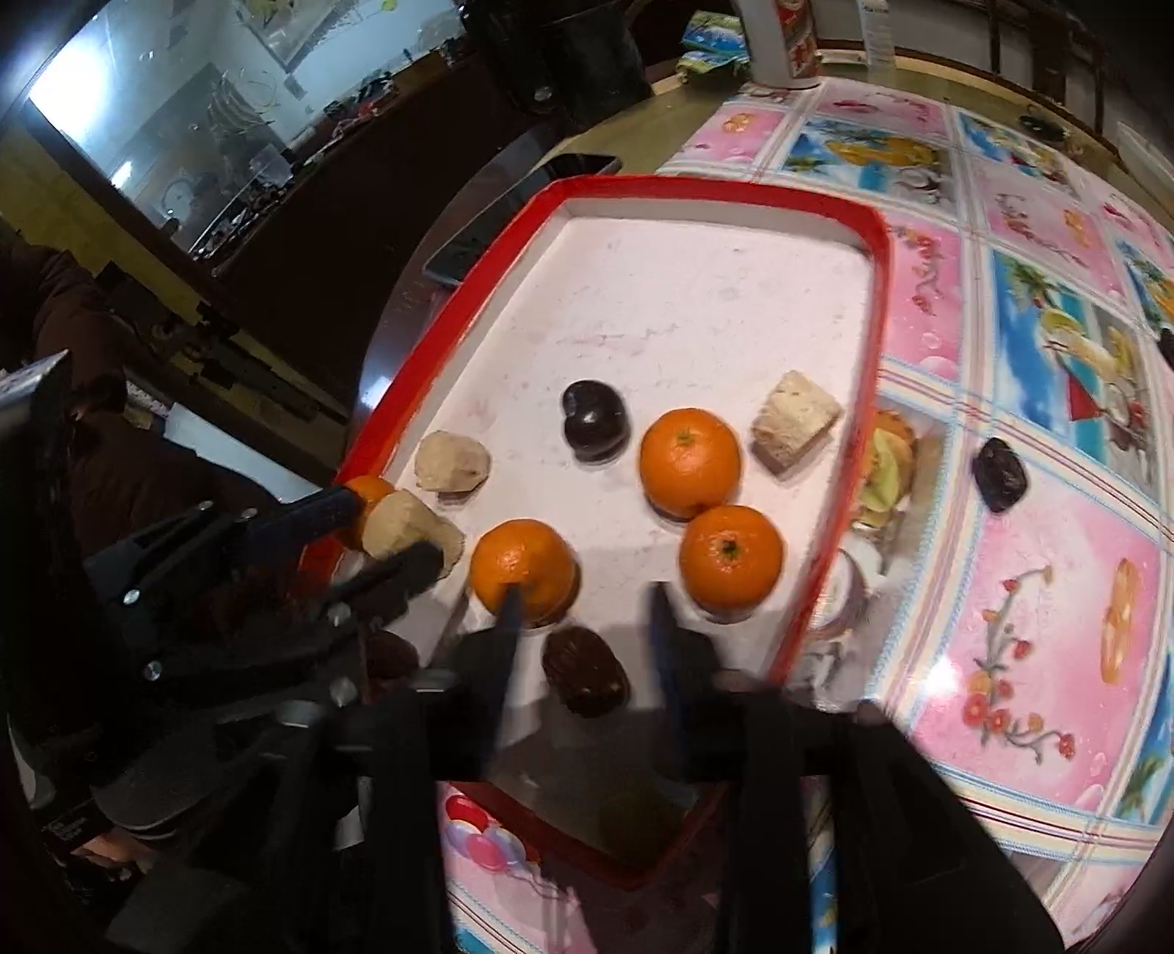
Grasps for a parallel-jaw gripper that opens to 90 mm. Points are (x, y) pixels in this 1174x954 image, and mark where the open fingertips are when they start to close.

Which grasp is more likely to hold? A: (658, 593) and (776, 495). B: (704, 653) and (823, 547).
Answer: A

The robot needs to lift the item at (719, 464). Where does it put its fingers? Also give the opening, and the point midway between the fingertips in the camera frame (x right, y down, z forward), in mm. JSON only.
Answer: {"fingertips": [[642, 549], [786, 503]], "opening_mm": 53, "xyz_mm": [46, 15, 150]}

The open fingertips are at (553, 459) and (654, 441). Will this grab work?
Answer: No

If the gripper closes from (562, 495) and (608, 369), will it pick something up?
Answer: Yes

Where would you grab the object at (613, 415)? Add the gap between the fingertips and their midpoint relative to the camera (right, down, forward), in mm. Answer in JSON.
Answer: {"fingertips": [[548, 460], [652, 401]], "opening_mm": 49, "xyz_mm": [7, -21, 183]}

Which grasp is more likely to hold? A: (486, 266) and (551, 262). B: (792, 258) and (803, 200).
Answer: A

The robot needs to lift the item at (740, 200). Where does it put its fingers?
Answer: [[845, 321], [908, 338]]

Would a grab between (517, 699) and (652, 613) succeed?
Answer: Yes

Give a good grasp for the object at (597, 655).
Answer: [[535, 700], [645, 639]]

